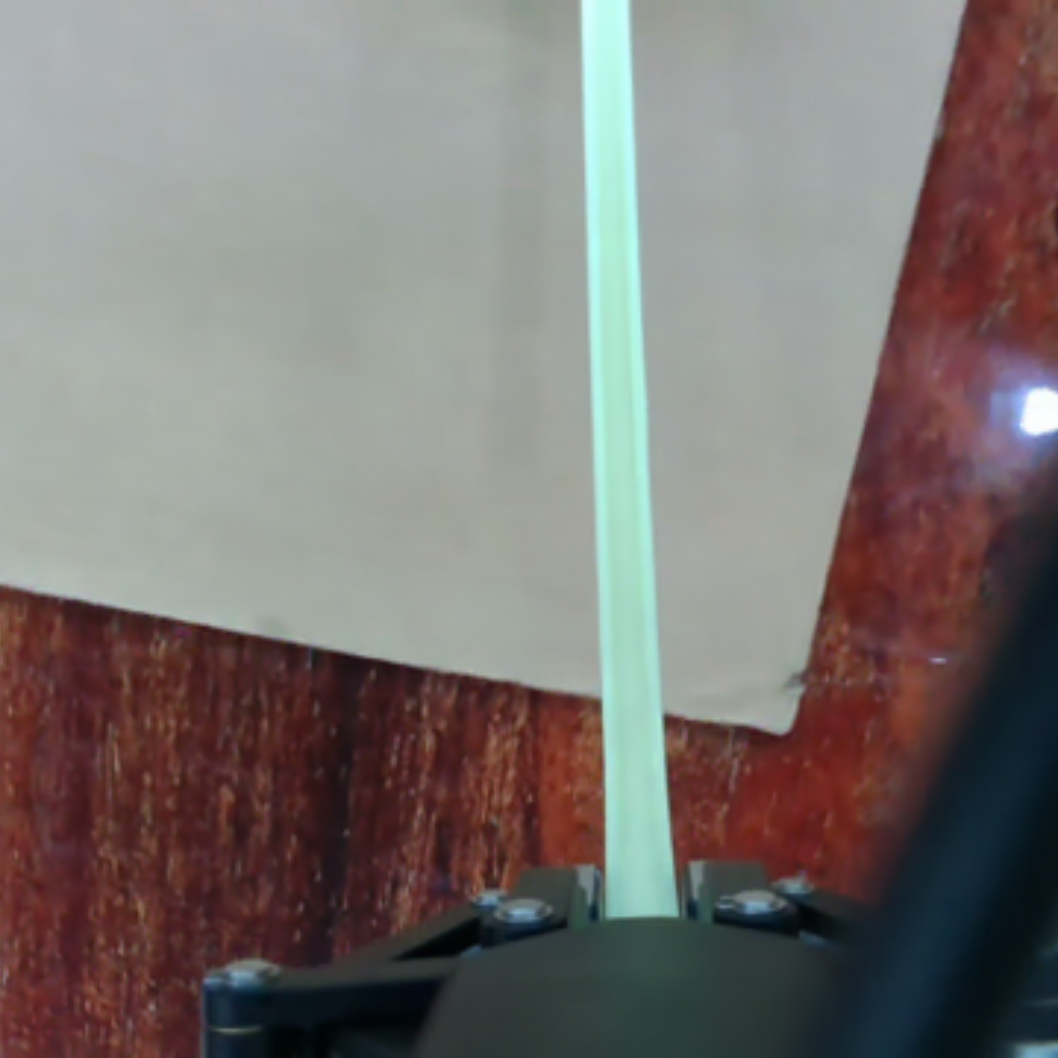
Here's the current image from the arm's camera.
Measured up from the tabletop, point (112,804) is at zero centimetres.
